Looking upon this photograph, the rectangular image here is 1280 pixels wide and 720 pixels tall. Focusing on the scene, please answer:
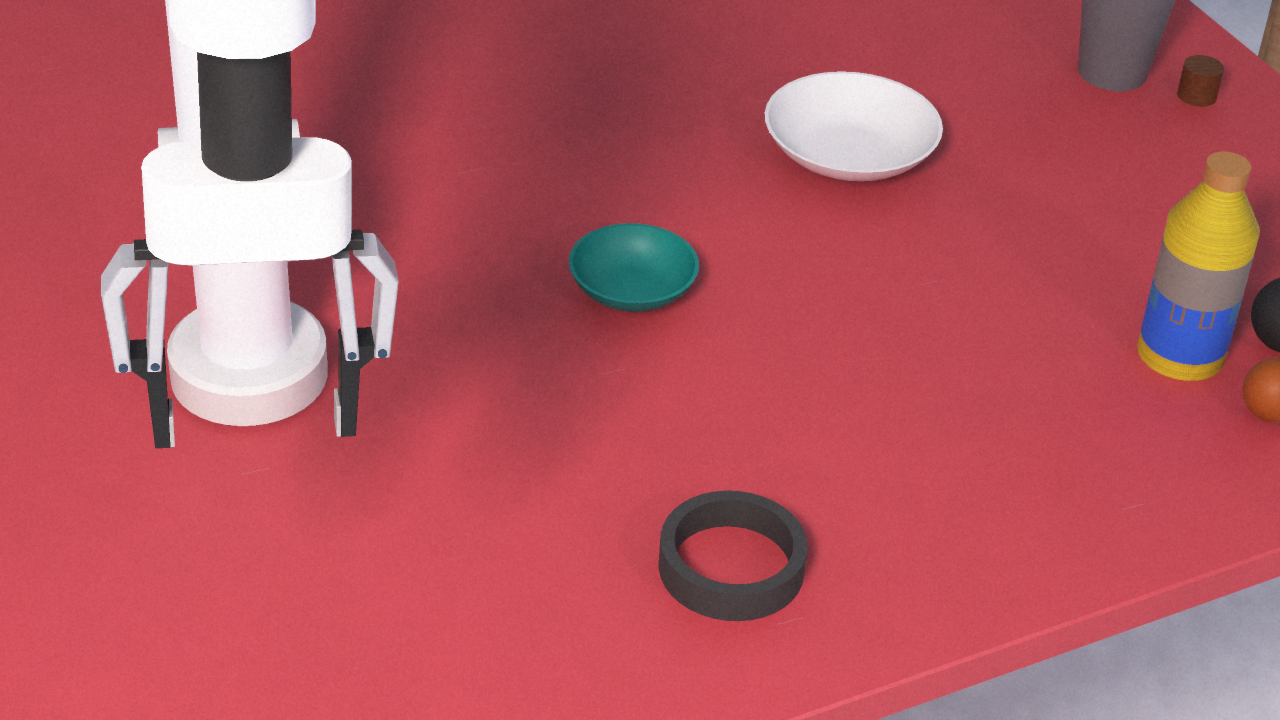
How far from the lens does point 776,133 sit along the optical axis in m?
1.819

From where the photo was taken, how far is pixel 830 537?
4.931ft

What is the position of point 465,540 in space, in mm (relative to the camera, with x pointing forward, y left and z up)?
(1486, 113, -117)

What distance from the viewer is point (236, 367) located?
1.551 meters

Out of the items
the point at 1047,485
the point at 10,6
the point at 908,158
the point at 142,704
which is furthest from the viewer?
the point at 10,6

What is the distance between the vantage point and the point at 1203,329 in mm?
1611

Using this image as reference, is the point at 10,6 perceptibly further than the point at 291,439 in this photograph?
Yes

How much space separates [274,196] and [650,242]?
0.686 metres

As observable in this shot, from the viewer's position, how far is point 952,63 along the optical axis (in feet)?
6.394

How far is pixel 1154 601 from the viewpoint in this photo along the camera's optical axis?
1.482 m

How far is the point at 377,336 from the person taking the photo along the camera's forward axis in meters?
1.120

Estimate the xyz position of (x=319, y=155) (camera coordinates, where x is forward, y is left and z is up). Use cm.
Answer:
(106.7, 14.9, 9.5)

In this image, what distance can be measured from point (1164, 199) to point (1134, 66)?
0.153 meters

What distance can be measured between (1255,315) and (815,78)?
418 mm

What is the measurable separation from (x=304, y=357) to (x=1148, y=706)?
1274 millimetres

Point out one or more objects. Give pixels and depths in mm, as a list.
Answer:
- bottle [1201, 274]: 1581 mm
- cylinder [1200, 80]: 1898 mm

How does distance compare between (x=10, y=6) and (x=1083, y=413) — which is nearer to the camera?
(x=1083, y=413)

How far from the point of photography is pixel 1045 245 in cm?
175.7
